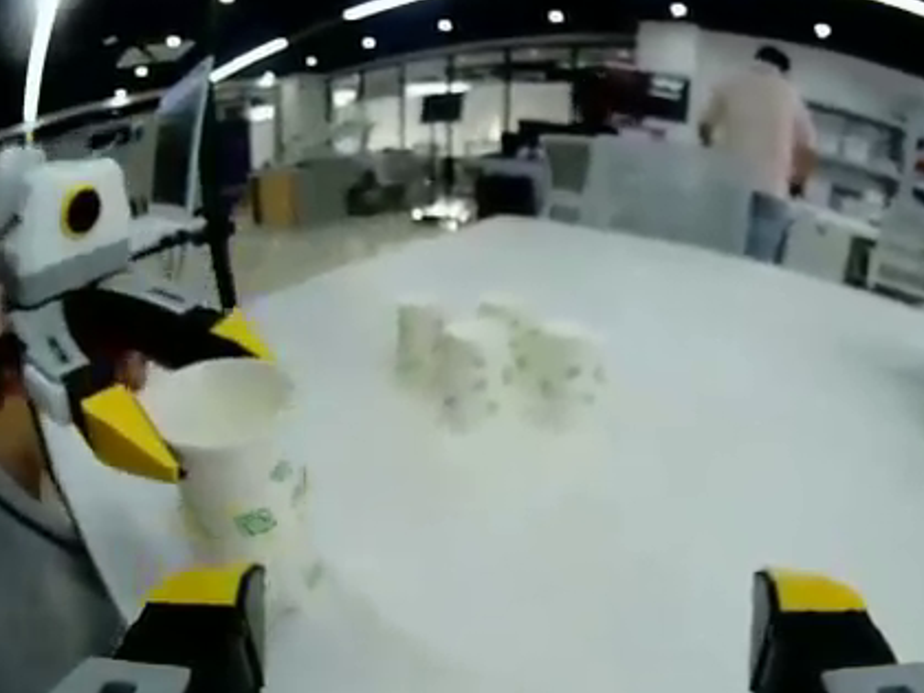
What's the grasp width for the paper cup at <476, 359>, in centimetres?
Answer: 6.6
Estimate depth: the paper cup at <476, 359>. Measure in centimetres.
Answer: 36.3
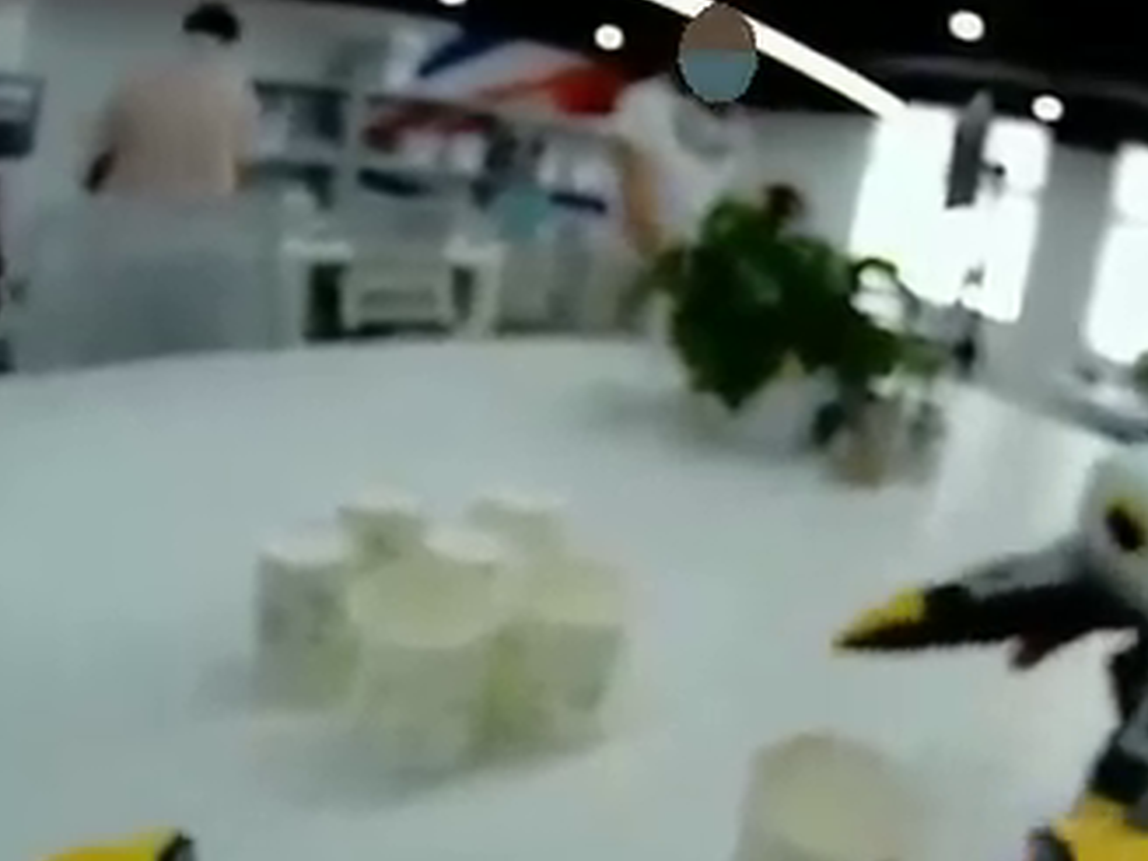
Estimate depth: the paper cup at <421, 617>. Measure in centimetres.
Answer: 32.5
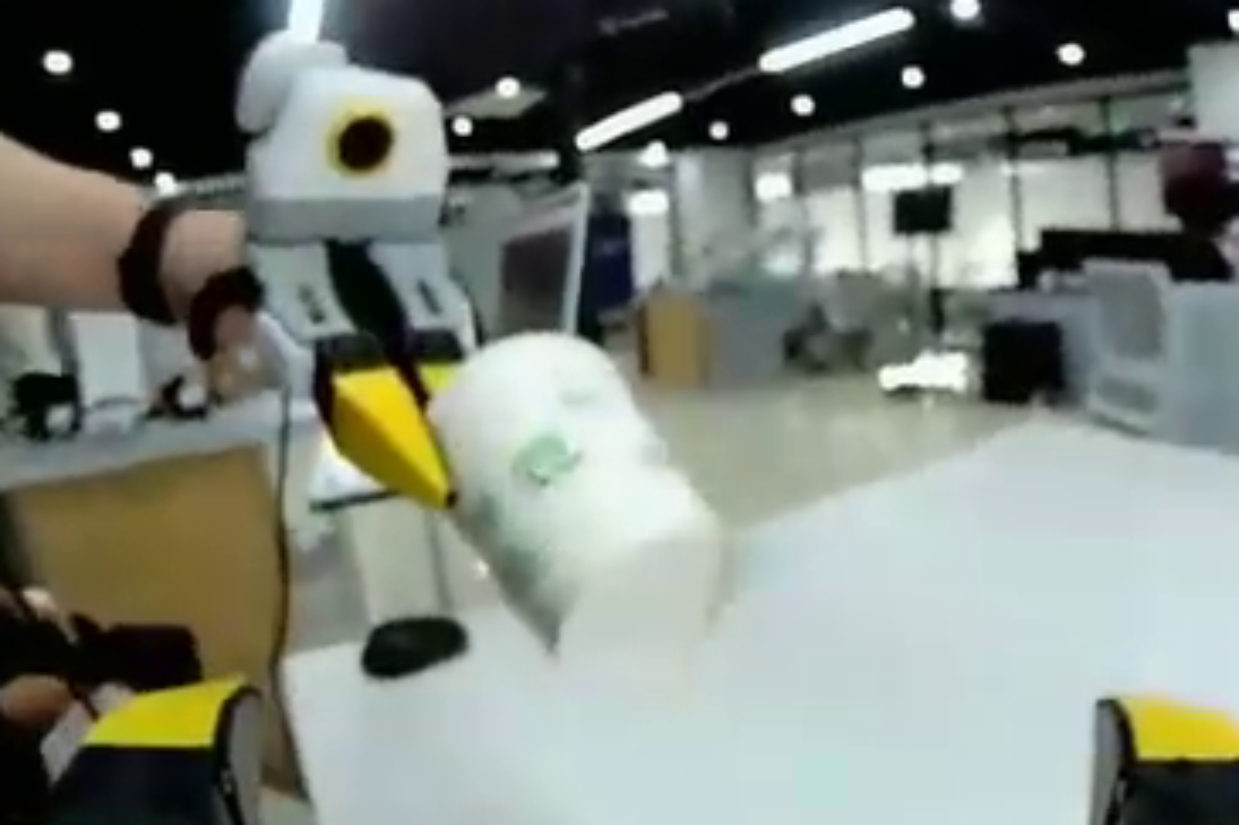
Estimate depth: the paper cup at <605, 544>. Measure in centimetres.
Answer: 16.1
